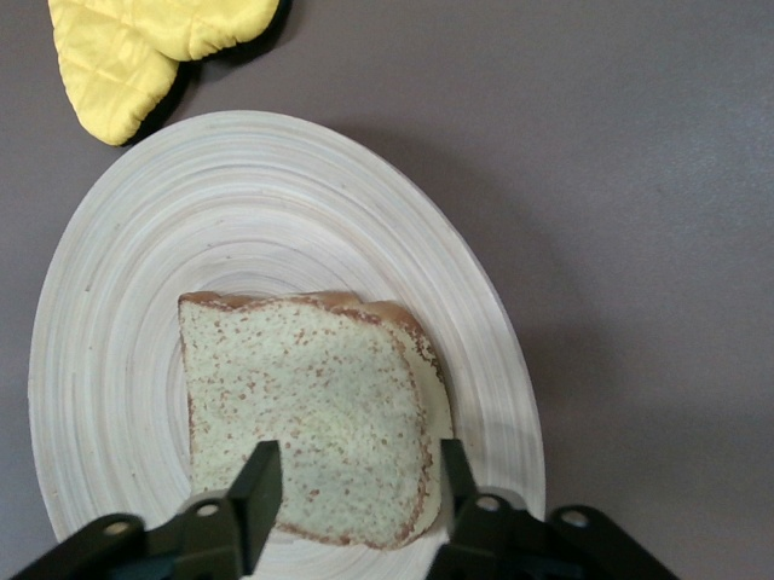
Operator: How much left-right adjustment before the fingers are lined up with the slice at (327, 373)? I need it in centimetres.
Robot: Looks like 1.6cm left.
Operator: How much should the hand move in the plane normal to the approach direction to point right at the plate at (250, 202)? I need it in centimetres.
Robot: Shift 5.6cm left and 9.5cm up.
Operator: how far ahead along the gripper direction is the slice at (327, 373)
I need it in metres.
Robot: Roughly 0.040m.
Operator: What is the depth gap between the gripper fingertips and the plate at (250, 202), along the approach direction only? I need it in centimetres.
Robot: Something like 7.4cm.
